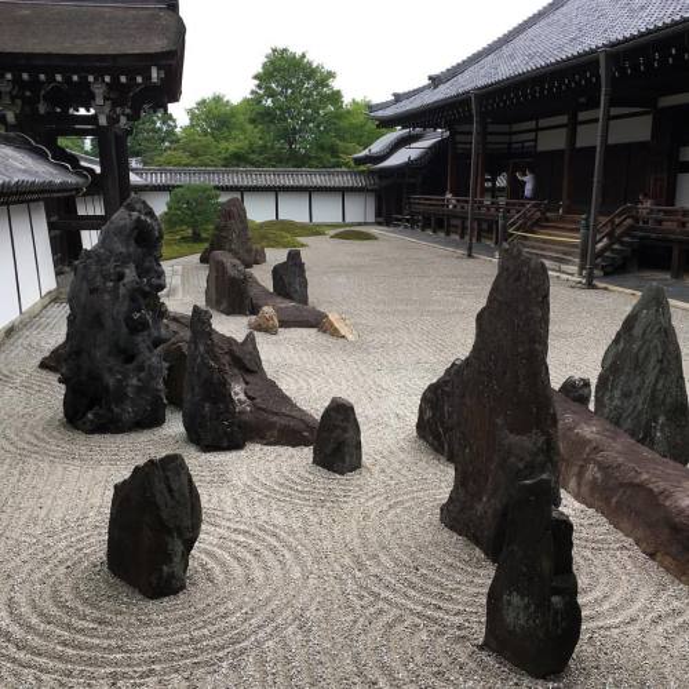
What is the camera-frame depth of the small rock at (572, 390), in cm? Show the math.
Edges: (558, 387), (590, 400)
Physical span across the view ≈ 30.3 cm
Span in the image = sqrt((590 - 558)^2 + (400 - 387)^2) = 35 px
Focal length ≈ 680 px
Depth = focal length * physical span / span in the image = 680 * 30.3 / 35 = 588.7 cm
